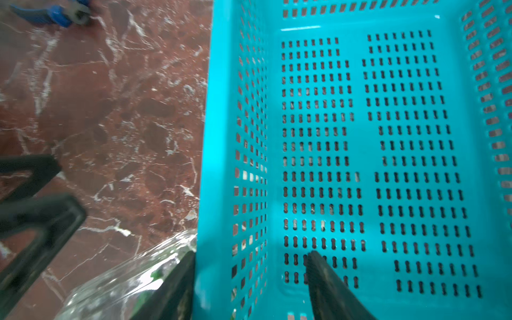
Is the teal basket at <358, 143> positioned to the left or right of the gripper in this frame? Right
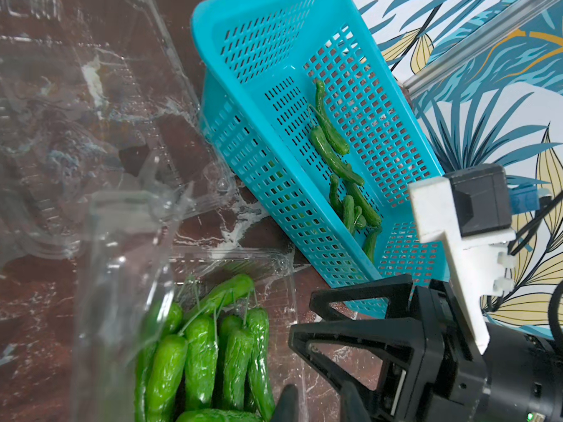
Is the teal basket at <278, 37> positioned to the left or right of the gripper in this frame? Left
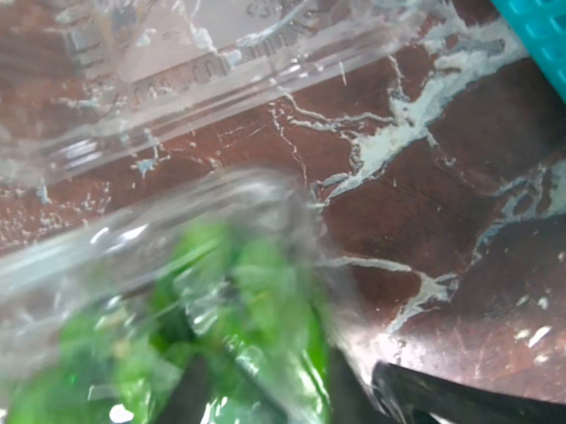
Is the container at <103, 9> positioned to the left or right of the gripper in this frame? Left
